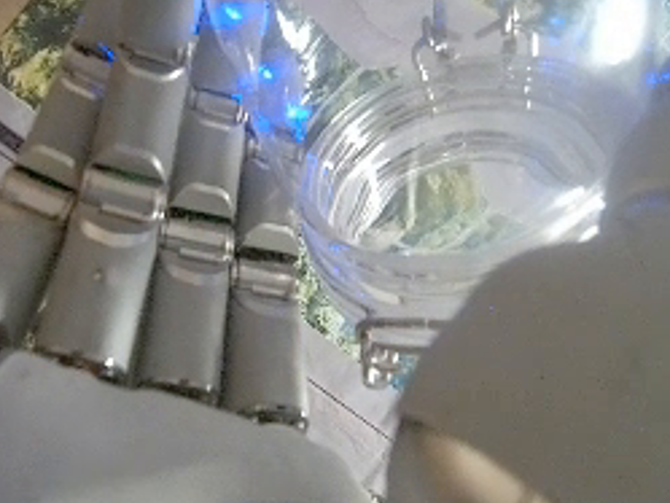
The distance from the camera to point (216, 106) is 0.115 metres.
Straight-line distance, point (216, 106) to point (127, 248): 0.035 metres.
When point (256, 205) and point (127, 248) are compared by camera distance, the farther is point (256, 205).
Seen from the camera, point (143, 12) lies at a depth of 0.103 metres.
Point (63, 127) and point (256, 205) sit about 0.037 metres from each other.
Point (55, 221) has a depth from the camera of 0.094 metres.
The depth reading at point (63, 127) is 0.100 metres.
